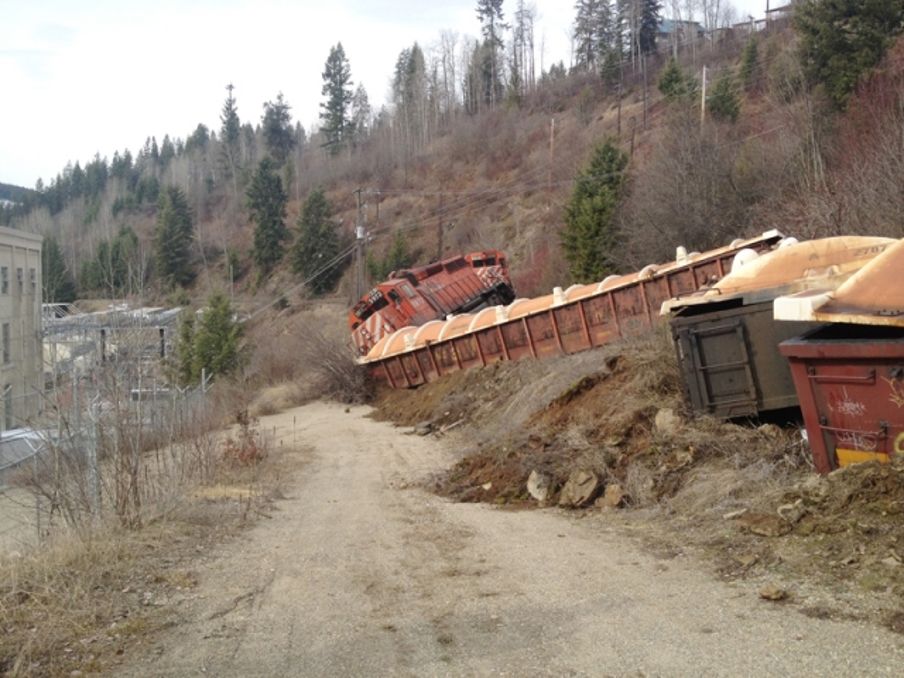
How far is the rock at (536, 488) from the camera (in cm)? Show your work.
Edge pixels: (538, 471), (538, 502)
True span ≈ 39.5 cm
Span in pixels = 502 − 471 = 31 px
Focal length ≈ 850 px
Distance from the camera = focal length × true span / span in pixels = 850 × 39.5 / 31 = 1083.1 cm
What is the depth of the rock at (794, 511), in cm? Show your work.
Edge pixels: (779, 517), (803, 502)
True span ≈ 24.5 cm
Span in pixels = √((803 − 779)² + (517 − 502)²) = 28 px
Distance from the camera = focal length × true span / span in pixels = 850 × 24.5 / 28 = 743.8 cm
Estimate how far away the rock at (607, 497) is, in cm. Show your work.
Edge pixels: (594, 501), (624, 501)
True span ≈ 34.3 cm
Span in pixels = 624 − 594 = 30 px
Distance from the camera = focal length × true span / span in pixels = 850 × 34.3 / 30 = 971.8 cm
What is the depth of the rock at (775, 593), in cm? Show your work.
Edge pixels: (758, 592), (787, 592)
True span ≈ 19.7 cm
Span in pixels = 787 − 758 = 29 px
Distance from the camera = focal length × true span / span in pixels = 850 × 19.7 / 29 = 577.4 cm
